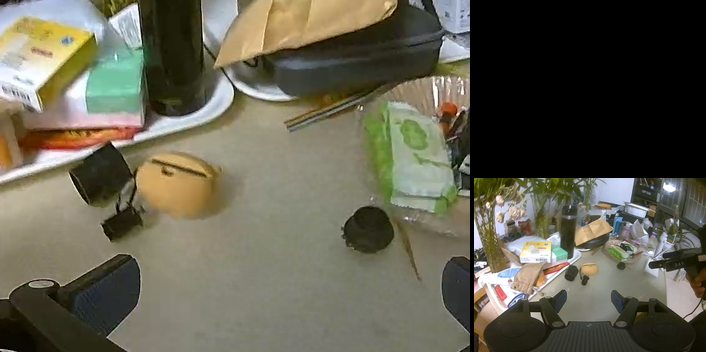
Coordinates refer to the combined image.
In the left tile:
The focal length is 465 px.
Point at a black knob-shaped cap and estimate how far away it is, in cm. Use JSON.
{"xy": [367, 229], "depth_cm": 35.8}
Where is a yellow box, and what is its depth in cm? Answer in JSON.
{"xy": [32, 58], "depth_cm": 39.9}
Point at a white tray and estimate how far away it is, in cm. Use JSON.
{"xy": [186, 115], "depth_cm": 48.8}
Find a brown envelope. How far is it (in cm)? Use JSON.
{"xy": [317, 9], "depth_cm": 45.4}
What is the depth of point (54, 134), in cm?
44.6
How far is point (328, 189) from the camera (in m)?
0.42
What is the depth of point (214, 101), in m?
0.50
